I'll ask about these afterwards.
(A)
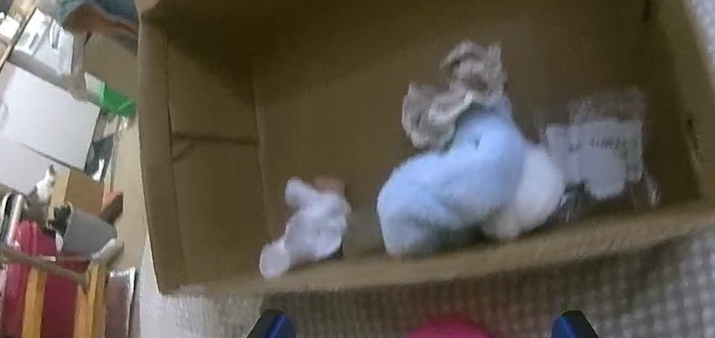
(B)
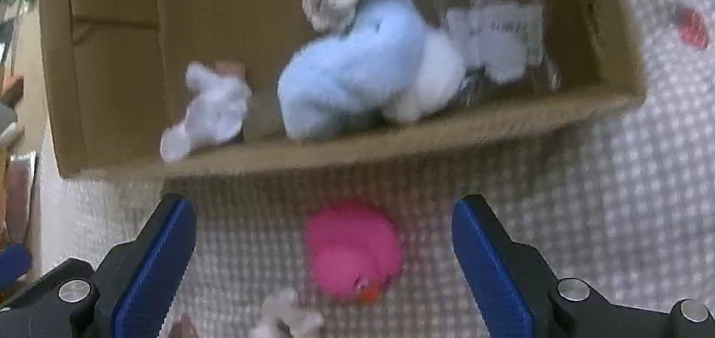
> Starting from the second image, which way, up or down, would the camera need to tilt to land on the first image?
Up.
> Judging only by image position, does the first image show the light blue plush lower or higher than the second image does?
Lower.
